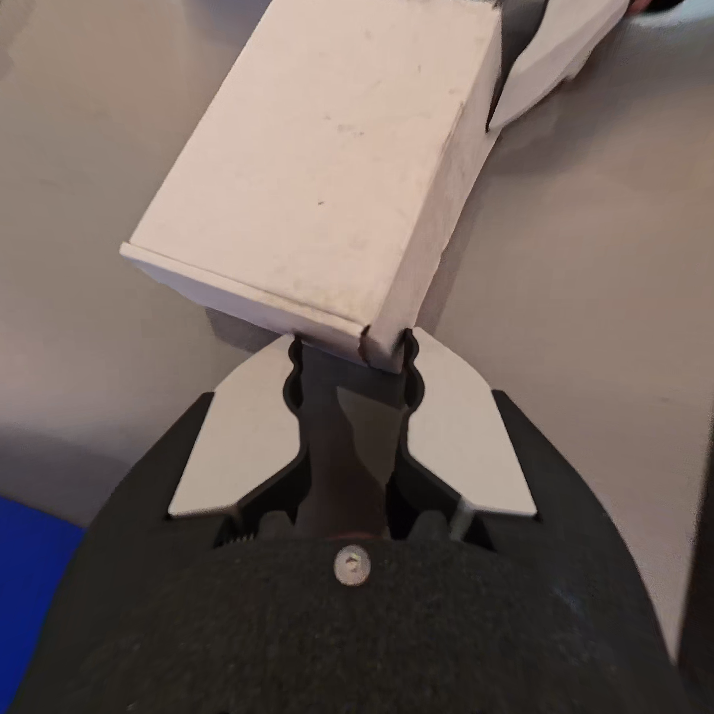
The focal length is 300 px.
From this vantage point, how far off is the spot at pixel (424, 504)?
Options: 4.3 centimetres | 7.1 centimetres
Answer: 7.1 centimetres
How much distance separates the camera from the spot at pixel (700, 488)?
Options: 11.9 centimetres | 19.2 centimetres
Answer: 11.9 centimetres
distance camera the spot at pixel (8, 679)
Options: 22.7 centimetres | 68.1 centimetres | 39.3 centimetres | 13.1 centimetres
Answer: 13.1 centimetres
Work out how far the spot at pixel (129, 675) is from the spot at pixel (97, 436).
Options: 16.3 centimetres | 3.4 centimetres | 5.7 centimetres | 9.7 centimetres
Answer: 16.3 centimetres
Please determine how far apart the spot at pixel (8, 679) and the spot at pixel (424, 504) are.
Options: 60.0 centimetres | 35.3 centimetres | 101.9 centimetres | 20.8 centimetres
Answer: 20.8 centimetres
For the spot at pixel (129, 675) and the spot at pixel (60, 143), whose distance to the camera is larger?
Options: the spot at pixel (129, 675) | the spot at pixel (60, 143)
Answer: the spot at pixel (60, 143)
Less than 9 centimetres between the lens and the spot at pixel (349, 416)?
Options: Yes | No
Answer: No
